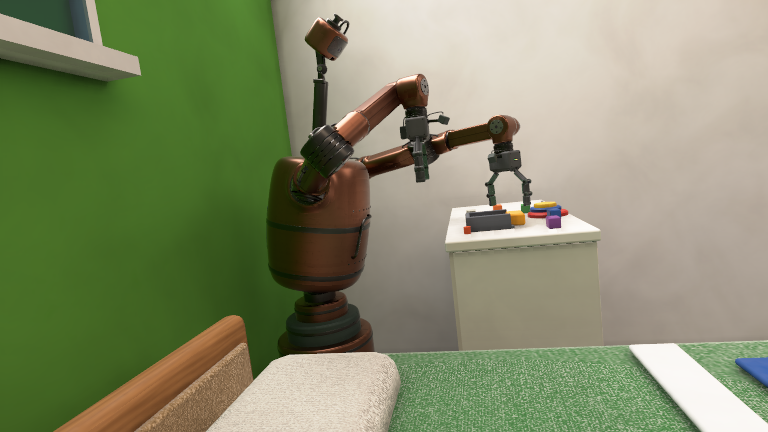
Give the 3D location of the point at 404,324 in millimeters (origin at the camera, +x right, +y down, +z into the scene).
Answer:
(118, 626, 2499)

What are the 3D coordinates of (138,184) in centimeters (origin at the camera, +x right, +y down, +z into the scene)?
(-73.6, -9.4, 129.8)

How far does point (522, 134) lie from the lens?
7.389ft

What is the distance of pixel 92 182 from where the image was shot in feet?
3.736

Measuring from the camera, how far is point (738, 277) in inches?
84.97

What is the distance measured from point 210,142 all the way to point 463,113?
127.7 cm

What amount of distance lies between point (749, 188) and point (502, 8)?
149.1cm

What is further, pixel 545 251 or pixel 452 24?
pixel 452 24

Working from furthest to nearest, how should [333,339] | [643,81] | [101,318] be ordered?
[643,81] → [333,339] → [101,318]

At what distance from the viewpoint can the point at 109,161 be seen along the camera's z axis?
3.937ft

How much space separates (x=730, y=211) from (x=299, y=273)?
2.100 metres

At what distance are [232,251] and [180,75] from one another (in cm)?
69.4

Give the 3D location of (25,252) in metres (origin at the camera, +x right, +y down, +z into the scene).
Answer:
(-0.787, 0.080, 0.951)

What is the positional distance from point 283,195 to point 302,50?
4.060ft

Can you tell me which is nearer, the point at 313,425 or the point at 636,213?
the point at 313,425

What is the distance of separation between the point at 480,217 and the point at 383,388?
0.706 metres

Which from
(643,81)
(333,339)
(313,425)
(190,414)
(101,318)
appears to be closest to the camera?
(313,425)

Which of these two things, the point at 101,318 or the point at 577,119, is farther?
the point at 577,119

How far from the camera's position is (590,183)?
222.4cm

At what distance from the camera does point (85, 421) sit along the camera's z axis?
2.456 ft

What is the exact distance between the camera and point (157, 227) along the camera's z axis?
4.464 feet

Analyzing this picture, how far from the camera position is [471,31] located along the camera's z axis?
2.232 metres

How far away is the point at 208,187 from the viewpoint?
1.651m
